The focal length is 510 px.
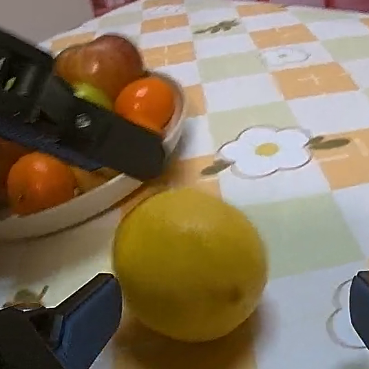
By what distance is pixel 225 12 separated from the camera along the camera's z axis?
55.6cm

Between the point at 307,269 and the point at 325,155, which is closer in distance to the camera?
the point at 307,269

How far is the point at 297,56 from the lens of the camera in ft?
1.347

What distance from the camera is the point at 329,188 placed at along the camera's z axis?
0.844ft

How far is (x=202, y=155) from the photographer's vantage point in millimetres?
309

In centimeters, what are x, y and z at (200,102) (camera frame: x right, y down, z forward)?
(1.1, -6.0, 37.3)

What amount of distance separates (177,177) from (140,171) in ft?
0.356

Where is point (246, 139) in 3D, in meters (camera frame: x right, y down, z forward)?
(0.038, -0.028, 0.314)

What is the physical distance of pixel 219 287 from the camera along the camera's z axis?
168mm

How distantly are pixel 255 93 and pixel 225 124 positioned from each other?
0.049m

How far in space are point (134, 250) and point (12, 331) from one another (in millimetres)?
91

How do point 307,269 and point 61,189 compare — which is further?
point 61,189

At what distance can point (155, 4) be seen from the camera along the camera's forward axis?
64.8 centimetres

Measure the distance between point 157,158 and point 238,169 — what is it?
0.349 feet

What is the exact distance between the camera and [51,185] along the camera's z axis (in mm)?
260

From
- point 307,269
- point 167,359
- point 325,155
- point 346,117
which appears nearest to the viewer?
point 167,359

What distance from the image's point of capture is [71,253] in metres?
0.257
